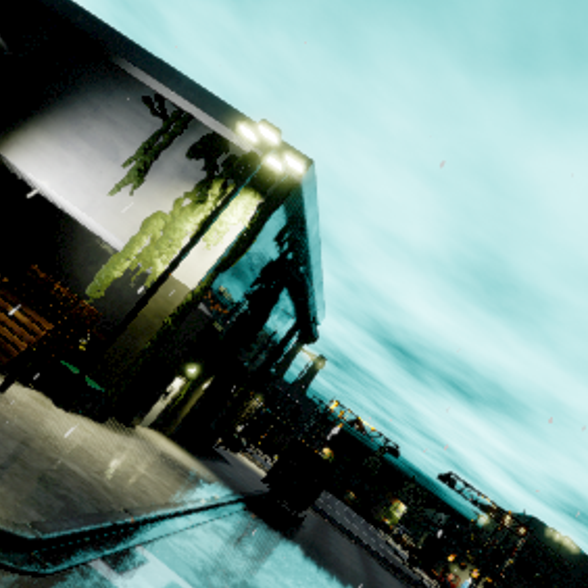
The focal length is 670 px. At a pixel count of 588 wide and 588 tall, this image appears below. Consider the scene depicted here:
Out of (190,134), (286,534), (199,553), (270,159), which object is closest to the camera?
(199,553)

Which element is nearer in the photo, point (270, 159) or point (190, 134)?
point (270, 159)

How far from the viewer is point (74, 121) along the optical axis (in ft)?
78.5

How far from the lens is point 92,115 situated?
24.0 meters

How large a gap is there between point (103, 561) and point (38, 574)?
2.26 m

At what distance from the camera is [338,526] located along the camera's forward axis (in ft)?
182

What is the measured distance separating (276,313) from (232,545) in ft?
57.8

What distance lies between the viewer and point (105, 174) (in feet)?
76.5

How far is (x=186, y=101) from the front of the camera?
22.8 meters

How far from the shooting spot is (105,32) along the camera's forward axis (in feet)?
77.7

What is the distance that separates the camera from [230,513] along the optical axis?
24.0 metres

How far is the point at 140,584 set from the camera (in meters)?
11.2

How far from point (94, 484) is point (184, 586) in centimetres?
283

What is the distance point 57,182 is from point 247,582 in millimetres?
14580

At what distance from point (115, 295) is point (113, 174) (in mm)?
5190

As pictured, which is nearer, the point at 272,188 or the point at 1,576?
the point at 1,576

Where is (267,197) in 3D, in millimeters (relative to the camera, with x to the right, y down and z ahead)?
(-792, -3222, 22031)

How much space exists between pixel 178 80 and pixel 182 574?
16.1 meters

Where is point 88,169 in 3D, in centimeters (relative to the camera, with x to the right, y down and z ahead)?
(-694, -428, 2341)

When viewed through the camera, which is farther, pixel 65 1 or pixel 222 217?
pixel 65 1

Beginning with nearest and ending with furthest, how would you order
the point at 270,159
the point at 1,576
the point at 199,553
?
1. the point at 1,576
2. the point at 199,553
3. the point at 270,159

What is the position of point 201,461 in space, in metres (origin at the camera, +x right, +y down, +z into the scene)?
(-4.08, 7.52, 30.65)

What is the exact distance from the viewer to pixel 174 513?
1674 centimetres
